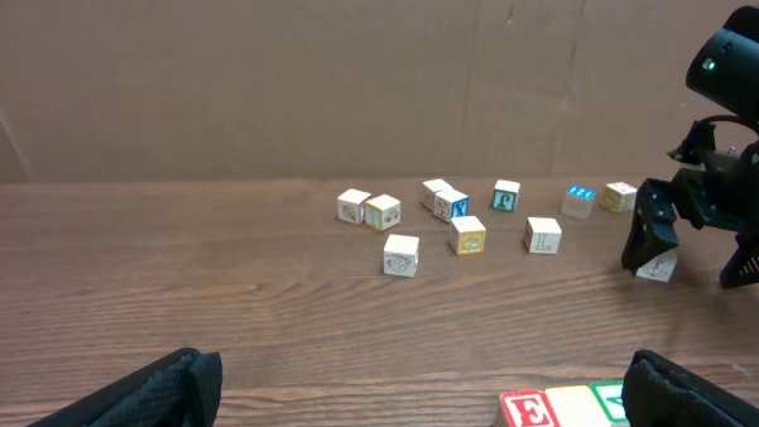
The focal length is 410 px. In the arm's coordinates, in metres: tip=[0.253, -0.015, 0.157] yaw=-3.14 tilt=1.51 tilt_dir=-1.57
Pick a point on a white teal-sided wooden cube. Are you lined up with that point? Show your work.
White teal-sided wooden cube: pixel (579, 412)
Where the gripper would land if it went straight down: below the picture
Gap right in the picture ≈ 0.111 m
Gap up in the picture ≈ 0.093 m
Picture right, in the arm's axes = (cos(yaw), sin(yaw)) = (cos(-3.14), sin(-3.14)) = (-1.000, -0.002)
Picture up, in the arm's axes = (-sin(yaw), cos(yaw)) = (0.002, -1.000)
Move = gap right · picture right + gap up · picture up = 0.111 · (-1.000, -0.002) + 0.093 · (0.002, -1.000) = (-0.111, -0.093) m
Target = tip + move = (0.253, -0.015) + (-0.111, -0.093) = (0.142, -0.108) m
Length of the move = √((-0.111)² + (-0.093)²) = 0.145 m
Lined up (within 0.02 m)? 0.145 ≥ 0.02, so no
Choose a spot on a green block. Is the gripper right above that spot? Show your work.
Green block: pixel (608, 390)
Where the gripper would land if it went straight down: below the picture
Gap right in the picture ≈ 0.135 m
Gap up in the picture ≈ 0.109 m
Picture right, in the arm's axes = (cos(yaw), sin(yaw)) = (cos(-3.14), sin(-3.14)) = (-1.000, -0.002)
Picture up, in the arm's axes = (-sin(yaw), cos(yaw)) = (0.002, -1.000)
Move = gap right · picture right + gap up · picture up = 0.135 · (-1.000, -0.002) + 0.109 · (0.002, -1.000) = (-0.135, -0.109) m
Target = tip + move = (0.253, -0.015) + (-0.135, -0.109) = (0.118, -0.124) m
Length of the move = √((-0.135)² + (-0.109)²) = 0.174 m
Lined up (within 0.02 m)? 0.174 ≥ 0.02, so no
